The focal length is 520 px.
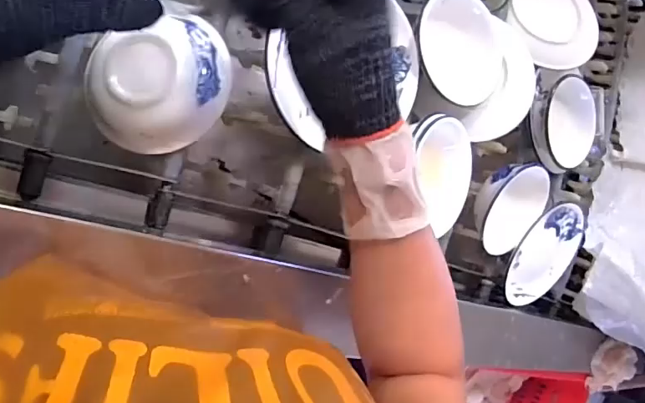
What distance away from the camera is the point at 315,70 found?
10.42 inches

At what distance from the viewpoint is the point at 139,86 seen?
325 millimetres

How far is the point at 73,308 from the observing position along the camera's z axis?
0.23 metres

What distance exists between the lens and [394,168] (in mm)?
295

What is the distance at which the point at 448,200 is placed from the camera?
0.50 meters

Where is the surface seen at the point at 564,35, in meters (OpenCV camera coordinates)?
(0.303, -0.209, 0.563)

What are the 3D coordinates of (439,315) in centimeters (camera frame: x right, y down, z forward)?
(8.3, 7.7, 34.4)

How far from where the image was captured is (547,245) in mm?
625

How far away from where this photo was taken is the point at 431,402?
319 mm

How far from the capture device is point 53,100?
31.3cm

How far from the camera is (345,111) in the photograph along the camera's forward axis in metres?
0.28
